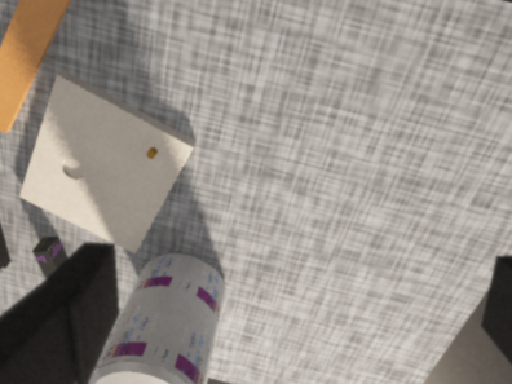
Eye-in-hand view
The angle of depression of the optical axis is 58°.
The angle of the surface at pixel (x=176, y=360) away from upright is 0°.
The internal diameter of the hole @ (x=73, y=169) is 0.7 in.
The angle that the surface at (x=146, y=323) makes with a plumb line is 0°.
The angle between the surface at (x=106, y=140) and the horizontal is 0°.
